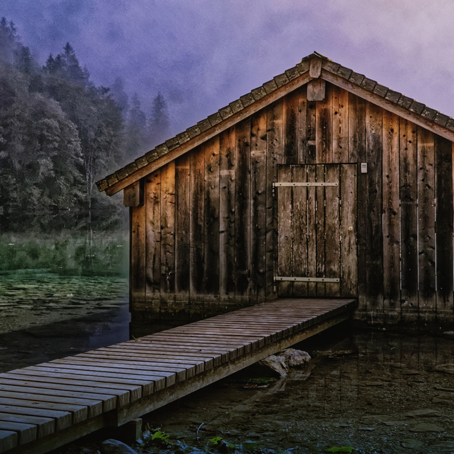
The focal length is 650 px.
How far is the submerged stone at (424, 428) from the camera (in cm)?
519.1
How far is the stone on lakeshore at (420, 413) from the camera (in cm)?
560.2
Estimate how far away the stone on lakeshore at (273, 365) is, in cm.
713.3
